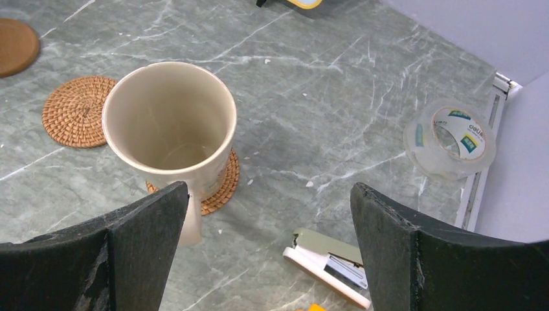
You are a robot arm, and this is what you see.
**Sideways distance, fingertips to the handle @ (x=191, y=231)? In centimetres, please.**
5.7 centimetres left

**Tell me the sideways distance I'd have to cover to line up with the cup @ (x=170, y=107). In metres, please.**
0.094 metres left

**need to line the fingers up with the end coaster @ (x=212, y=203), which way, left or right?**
Left

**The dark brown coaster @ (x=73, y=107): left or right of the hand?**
Left

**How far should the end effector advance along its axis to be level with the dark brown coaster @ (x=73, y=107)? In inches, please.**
Approx. 6.9 inches

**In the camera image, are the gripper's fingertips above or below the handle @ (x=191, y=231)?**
Above

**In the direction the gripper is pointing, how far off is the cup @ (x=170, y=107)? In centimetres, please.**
Approx. 11.6 centimetres

